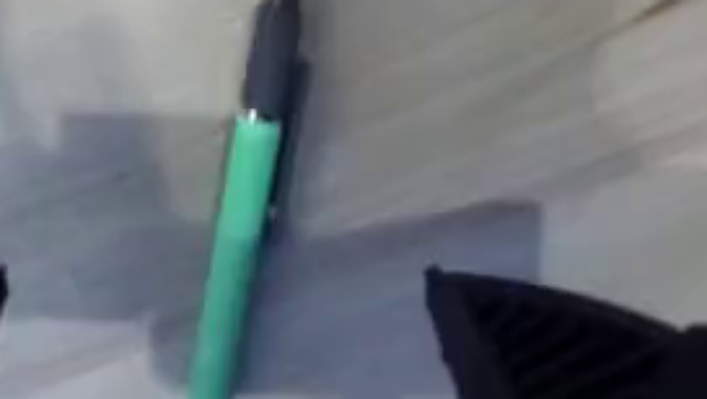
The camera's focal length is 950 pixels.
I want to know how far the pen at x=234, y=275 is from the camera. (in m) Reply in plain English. The pen at x=234, y=275 sits 0.22 m from the camera.
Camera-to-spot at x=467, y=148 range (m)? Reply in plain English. The distance from the camera to the spot at x=467, y=148 is 0.22 m.
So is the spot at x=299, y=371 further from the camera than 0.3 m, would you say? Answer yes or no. No
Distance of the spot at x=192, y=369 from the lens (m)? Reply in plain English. Seen from the camera, the spot at x=192, y=369 lies at a depth of 0.23 m.
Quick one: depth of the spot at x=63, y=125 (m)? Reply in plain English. From where the picture was taken, the spot at x=63, y=125 is about 0.21 m away.
